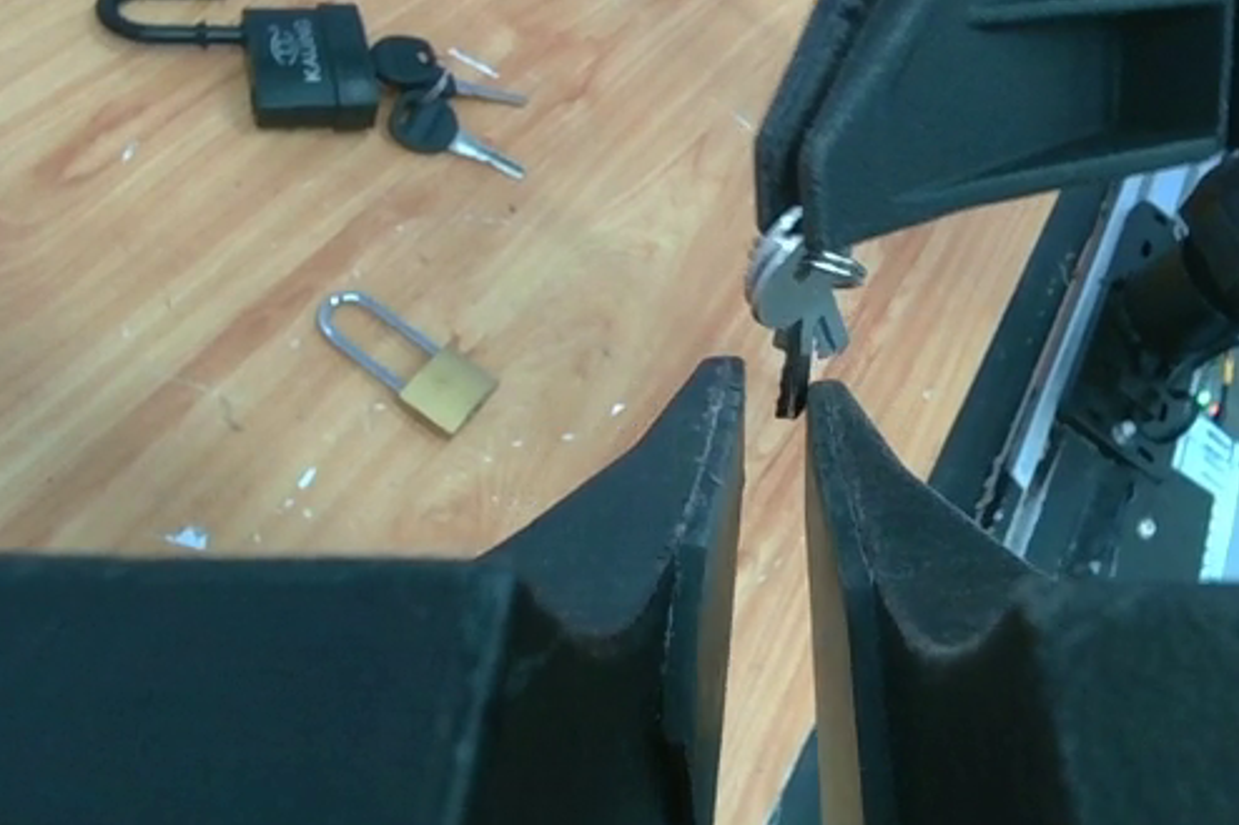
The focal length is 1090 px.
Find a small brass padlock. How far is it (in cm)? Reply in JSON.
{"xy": [450, 384], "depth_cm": 42.3}
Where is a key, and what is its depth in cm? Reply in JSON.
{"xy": [427, 131], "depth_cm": 48.0}
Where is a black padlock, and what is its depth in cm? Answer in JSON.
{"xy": [302, 43], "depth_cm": 45.4}
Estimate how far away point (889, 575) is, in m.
0.08
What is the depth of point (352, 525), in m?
0.39
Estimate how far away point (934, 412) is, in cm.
54.2
